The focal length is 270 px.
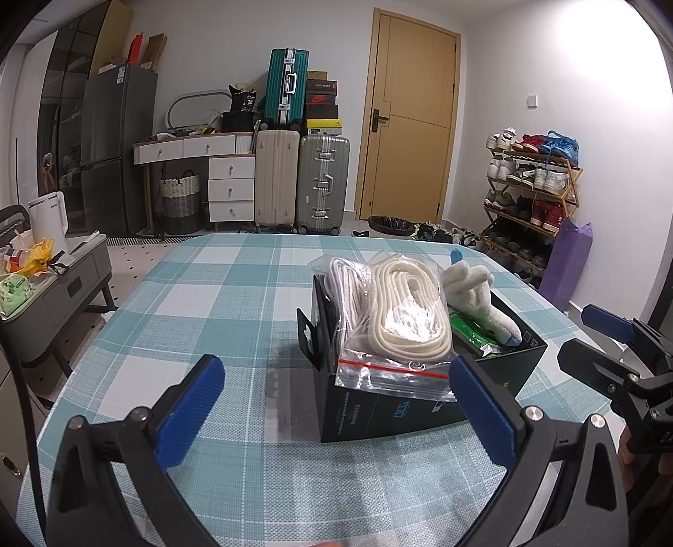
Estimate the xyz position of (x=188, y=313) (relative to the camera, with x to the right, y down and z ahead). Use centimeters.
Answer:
(-17.3, 4.6, 27.7)

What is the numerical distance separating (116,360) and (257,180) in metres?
1.758

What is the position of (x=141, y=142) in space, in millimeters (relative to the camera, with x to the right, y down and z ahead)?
(-1438, -975, 1419)

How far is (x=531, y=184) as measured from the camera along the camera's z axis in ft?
3.888

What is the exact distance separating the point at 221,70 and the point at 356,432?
2.518 metres

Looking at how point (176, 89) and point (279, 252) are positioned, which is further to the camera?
point (176, 89)

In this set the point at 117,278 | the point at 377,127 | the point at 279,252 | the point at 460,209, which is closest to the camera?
the point at 279,252

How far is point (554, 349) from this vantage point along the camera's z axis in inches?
10.44

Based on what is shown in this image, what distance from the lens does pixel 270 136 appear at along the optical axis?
161.7cm

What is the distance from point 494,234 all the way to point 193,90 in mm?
2631

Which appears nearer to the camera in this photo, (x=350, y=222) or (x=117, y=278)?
(x=117, y=278)

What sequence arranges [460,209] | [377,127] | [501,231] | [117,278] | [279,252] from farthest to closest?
1. [460,209]
2. [377,127]
3. [501,231]
4. [117,278]
5. [279,252]

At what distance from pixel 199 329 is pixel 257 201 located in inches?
67.42

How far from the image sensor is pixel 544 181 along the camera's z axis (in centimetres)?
108.5

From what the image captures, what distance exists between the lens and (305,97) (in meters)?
1.656

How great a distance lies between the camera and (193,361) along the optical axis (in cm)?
21.3

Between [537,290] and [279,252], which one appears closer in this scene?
[279,252]

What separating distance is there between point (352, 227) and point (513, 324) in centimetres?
207.8

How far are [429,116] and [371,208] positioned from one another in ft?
3.586

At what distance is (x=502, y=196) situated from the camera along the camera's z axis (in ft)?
4.991

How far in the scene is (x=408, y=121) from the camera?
83.89 inches

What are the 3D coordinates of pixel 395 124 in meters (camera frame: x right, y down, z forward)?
(0.534, -1.359, 2.134)

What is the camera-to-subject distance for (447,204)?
2.545 metres
